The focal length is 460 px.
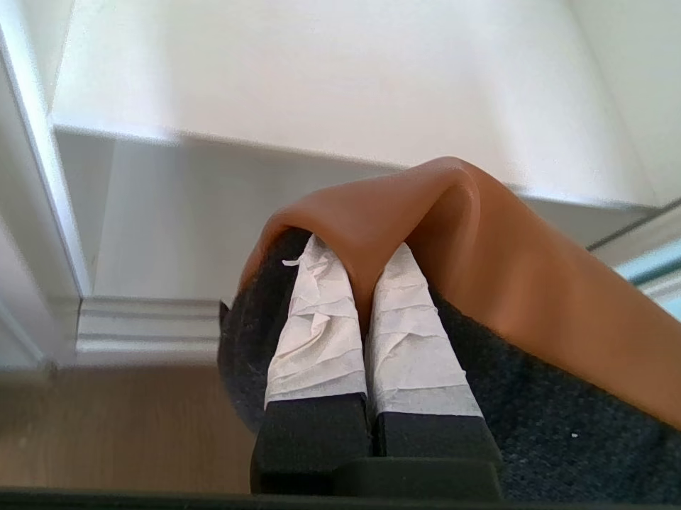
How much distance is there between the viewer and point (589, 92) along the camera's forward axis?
68.1 centimetres

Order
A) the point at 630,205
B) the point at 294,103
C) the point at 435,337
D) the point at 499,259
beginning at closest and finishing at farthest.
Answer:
the point at 435,337, the point at 499,259, the point at 294,103, the point at 630,205

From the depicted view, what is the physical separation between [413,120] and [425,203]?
412mm

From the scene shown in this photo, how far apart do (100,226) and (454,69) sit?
59.7 cm

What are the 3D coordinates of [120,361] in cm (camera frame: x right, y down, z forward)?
(-37.5, 18.2, 76.8)

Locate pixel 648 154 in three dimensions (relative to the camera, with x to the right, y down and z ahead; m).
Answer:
(0.406, -0.132, 0.640)

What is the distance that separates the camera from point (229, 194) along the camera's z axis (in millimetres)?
900

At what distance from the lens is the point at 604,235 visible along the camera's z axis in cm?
68.1

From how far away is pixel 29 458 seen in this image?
685 millimetres

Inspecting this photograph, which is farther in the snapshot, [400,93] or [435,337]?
[400,93]

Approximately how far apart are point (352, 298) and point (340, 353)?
0.017 m

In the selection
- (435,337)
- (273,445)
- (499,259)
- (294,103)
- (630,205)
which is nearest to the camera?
(273,445)

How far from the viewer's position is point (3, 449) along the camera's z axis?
677 millimetres

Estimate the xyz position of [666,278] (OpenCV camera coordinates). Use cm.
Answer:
(46.4, 3.4, 69.0)

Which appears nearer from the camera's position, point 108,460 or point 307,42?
point 307,42

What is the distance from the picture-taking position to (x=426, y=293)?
0.106m

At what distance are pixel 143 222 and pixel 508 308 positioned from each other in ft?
2.605

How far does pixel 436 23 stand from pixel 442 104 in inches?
5.72

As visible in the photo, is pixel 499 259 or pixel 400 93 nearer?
pixel 499 259

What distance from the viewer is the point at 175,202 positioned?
2.793 feet

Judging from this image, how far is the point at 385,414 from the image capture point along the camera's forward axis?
78mm

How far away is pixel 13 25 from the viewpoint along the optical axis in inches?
11.40

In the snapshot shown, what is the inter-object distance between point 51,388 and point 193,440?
0.249m
